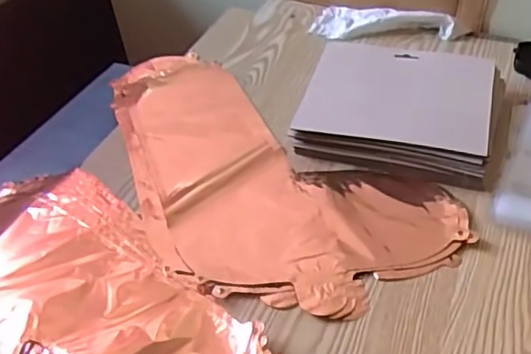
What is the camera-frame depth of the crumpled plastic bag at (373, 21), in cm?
77.2
